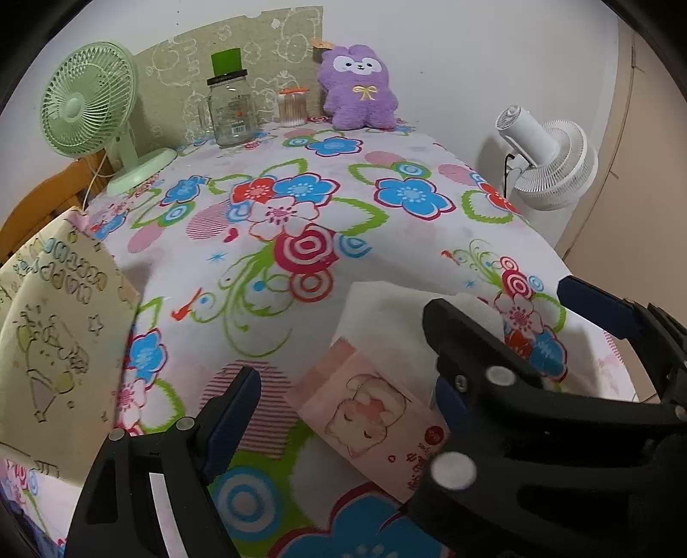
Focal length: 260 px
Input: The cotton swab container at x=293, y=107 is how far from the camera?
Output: 40.2cm
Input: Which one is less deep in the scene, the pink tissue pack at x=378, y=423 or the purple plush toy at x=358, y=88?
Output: The pink tissue pack
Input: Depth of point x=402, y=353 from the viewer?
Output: 11.7cm
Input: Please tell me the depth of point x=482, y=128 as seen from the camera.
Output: 55.4cm
